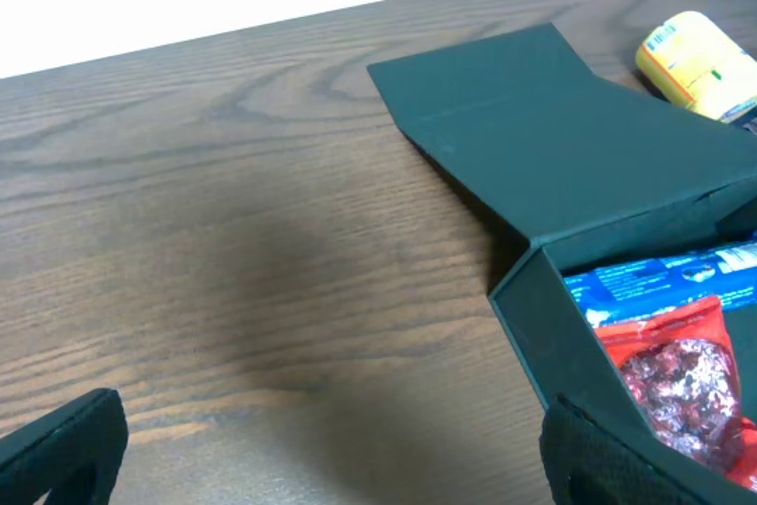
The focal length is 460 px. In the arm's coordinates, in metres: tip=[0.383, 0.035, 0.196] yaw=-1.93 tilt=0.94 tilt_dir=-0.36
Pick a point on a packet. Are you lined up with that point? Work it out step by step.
Packet: pixel (670, 352)
Going straight down, the gripper lands at: (322, 464)
Error right in the image ≈ 0.209 m
Error up in the image ≈ 0.061 m
Image right, in the arm's axes = (cos(yaw), sin(yaw)) = (cos(-1.93), sin(-1.93)) = (-0.352, -0.936)
Image up, in the arm's axes = (-sin(yaw), cos(yaw)) = (0.936, -0.352)
Move = error right * image right + error up * image up = 0.209 * (-0.352, -0.936) + 0.061 * (0.936, -0.352) = (-0.016, -0.217) m
Target = tip + move = (0.383, 0.035) + (-0.016, -0.217) = (0.367, -0.182) m
Distance to move = sqrt((-0.016)^2 + (-0.217)^2) = 0.218 m
Lined up (within 0.02 m)? 0.218 >= 0.02, so no
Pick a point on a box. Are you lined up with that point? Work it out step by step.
Box: pixel (621, 180)
Going straight down, the gripper lands at: (322, 464)
Error right in the image ≈ 0.188 m
Error up in the image ≈ 0.163 m
Image right, in the arm's axes = (cos(yaw), sin(yaw)) = (cos(-1.93), sin(-1.93)) = (-0.352, -0.936)
Image up, in the arm's axes = (-sin(yaw), cos(yaw)) = (0.936, -0.352)
Move = error right * image right + error up * image up = 0.188 * (-0.352, -0.936) + 0.163 * (0.936, -0.352) = (0.086, -0.233) m
Target = tip + move = (0.383, 0.035) + (0.086, -0.233) = (0.469, -0.198) m
Distance to move = sqrt(0.086^2 + (-0.233)^2) = 0.248 m
Lined up (within 0.02 m)? 0.248 >= 0.02, so no
